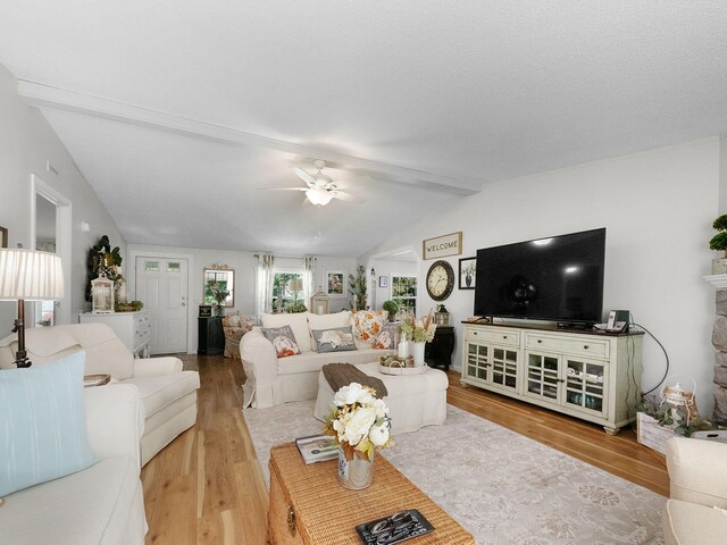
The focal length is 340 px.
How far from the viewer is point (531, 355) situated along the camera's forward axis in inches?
144

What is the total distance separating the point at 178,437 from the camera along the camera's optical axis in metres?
2.79

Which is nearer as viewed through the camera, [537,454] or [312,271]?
[537,454]

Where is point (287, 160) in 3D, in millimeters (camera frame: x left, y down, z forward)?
(861, -1276, 3898)

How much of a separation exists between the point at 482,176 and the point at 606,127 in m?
1.66

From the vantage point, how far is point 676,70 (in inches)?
82.1

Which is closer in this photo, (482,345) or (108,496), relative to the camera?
(108,496)

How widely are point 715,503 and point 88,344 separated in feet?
12.4

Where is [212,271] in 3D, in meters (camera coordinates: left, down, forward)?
(3.17, -0.01, 7.20)

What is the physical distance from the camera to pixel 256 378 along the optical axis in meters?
3.51

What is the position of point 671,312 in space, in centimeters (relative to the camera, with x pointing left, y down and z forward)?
(-277, 36, 307)

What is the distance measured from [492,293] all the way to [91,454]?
3.96m

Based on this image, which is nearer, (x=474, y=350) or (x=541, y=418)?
(x=541, y=418)

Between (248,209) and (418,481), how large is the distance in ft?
14.7

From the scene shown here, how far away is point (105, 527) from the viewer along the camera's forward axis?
1.07 metres

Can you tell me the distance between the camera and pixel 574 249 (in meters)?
3.40

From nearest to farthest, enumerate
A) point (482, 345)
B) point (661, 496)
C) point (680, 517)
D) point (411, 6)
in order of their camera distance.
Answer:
1. point (680, 517)
2. point (411, 6)
3. point (661, 496)
4. point (482, 345)

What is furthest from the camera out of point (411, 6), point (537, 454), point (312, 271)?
point (312, 271)

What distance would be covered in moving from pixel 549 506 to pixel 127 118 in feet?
13.3

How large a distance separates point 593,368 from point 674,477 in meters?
1.96

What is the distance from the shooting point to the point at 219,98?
262 centimetres

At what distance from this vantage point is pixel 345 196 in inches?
149

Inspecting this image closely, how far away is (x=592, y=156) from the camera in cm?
346
